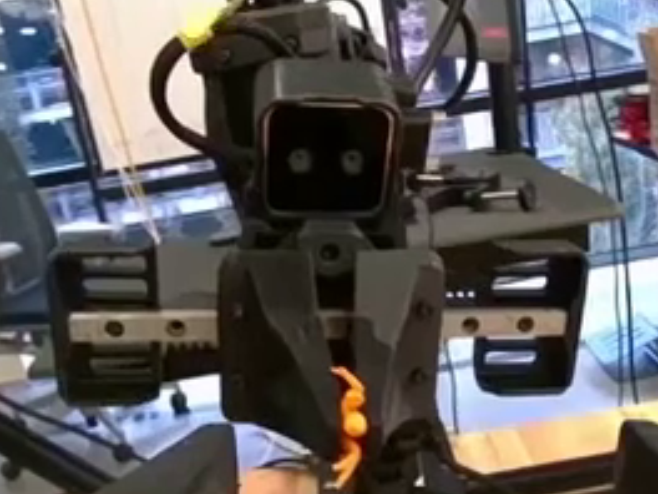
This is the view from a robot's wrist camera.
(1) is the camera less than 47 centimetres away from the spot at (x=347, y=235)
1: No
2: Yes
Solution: 2
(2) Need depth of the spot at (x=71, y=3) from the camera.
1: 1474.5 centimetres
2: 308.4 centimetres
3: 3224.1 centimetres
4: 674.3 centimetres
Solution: 2
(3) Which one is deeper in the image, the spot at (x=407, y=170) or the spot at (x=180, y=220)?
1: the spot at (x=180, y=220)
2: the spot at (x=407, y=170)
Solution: 1
